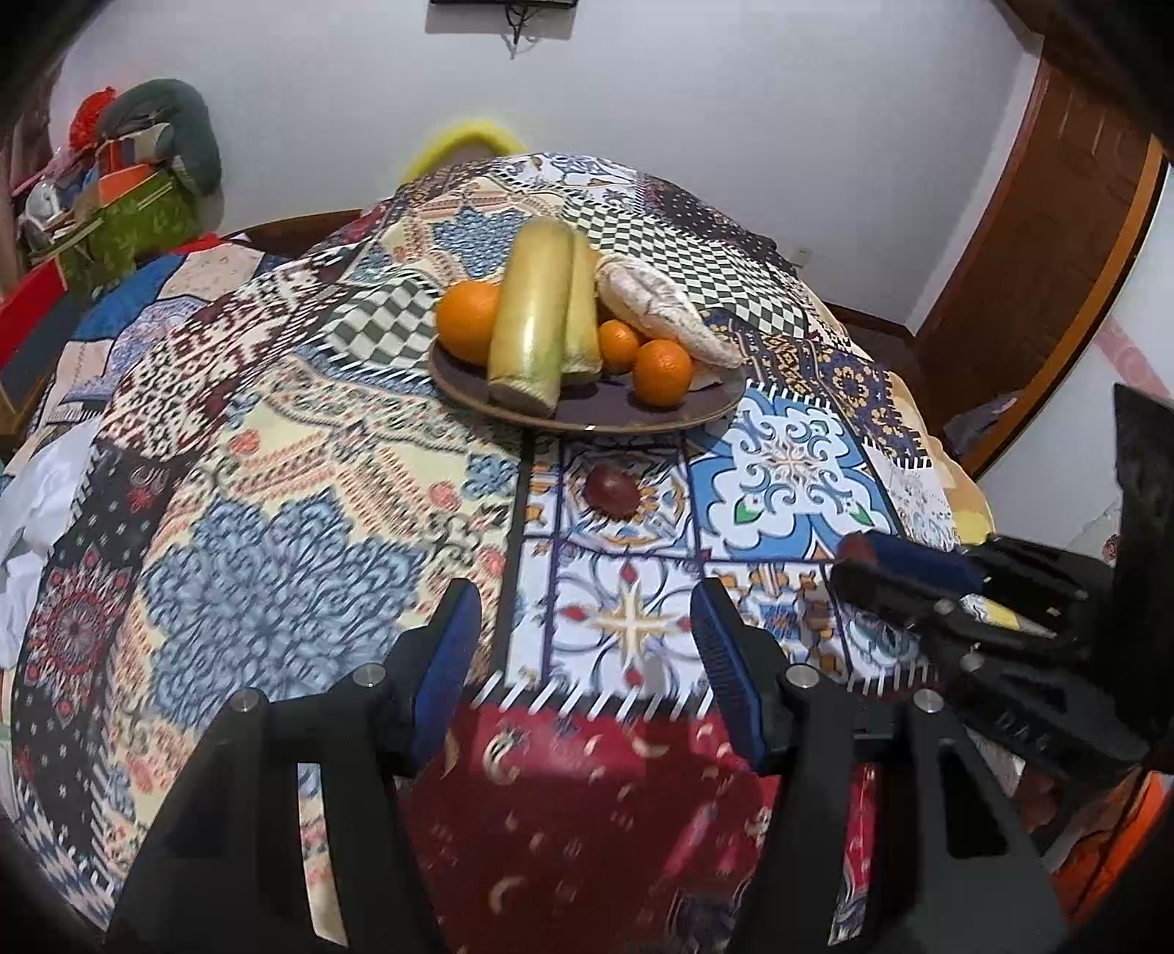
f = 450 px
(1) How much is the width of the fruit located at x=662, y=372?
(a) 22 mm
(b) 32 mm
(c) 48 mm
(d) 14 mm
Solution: b
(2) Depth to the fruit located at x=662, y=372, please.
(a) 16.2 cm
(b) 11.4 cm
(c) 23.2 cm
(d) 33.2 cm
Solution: c
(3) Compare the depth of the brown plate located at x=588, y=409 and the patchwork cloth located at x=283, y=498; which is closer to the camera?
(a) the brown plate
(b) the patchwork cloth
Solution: b
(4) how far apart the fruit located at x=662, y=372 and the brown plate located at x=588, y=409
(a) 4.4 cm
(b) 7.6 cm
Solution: a
